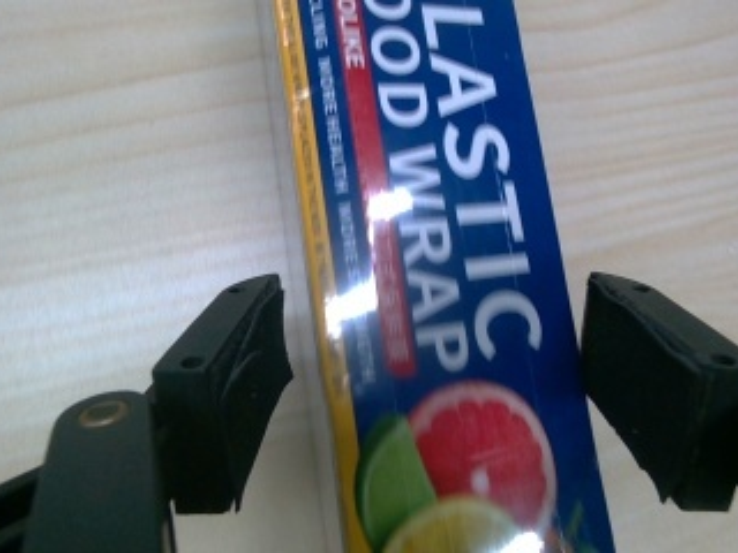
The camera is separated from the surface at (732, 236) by seven inches.
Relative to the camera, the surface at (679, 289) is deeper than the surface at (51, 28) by one inch.
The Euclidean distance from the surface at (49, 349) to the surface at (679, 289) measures seven inches.
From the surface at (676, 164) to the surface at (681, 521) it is five inches.
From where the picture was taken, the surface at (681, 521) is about six inches away.
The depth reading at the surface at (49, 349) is five inches.
